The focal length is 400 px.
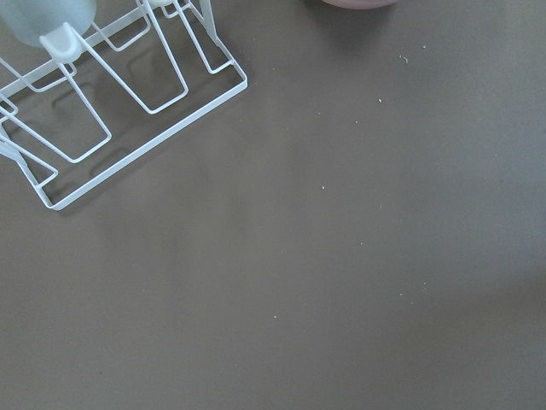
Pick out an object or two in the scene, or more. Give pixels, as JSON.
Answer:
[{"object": "wire rack", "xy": [111, 102]}]

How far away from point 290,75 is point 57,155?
247 millimetres

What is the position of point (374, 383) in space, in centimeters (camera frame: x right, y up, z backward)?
(9.3, -16.2, -36.5)

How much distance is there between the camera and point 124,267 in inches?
14.75

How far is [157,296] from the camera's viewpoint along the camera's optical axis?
0.371 m

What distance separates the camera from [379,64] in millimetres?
418

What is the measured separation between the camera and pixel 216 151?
0.396 metres

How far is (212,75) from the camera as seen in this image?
41.0 cm

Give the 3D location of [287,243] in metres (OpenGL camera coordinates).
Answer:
(0.014, -0.035, -0.384)

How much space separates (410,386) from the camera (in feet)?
1.199

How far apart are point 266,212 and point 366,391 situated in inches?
7.46

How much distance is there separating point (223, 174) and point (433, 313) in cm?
24.3

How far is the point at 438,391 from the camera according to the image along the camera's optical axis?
0.366 m

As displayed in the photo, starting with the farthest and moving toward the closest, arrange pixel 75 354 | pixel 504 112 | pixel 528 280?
1. pixel 504 112
2. pixel 528 280
3. pixel 75 354

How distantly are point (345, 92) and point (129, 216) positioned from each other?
0.251 meters

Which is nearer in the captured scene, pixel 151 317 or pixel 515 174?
pixel 151 317

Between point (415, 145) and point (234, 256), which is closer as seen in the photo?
point (234, 256)

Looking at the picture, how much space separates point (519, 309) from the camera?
381 millimetres
